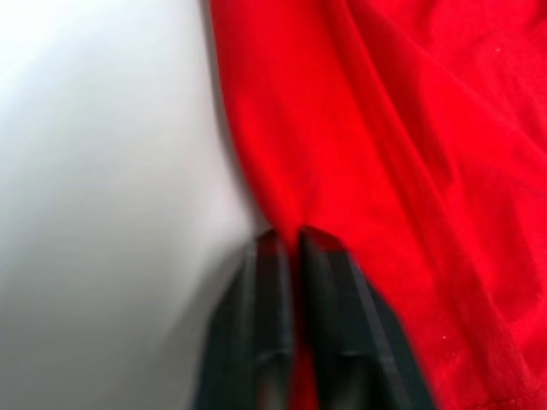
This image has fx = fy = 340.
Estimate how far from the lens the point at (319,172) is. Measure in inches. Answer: About 4.1 inches.
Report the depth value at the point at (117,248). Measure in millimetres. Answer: It's about 89 millimetres away.
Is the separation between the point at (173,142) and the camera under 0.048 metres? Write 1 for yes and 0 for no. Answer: 0
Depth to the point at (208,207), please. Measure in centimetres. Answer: 9.8 centimetres, roughly.
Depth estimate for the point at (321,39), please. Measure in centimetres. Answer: Somewhere near 12.3 centimetres.
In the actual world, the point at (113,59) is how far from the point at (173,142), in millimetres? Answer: Close to 37 millimetres.
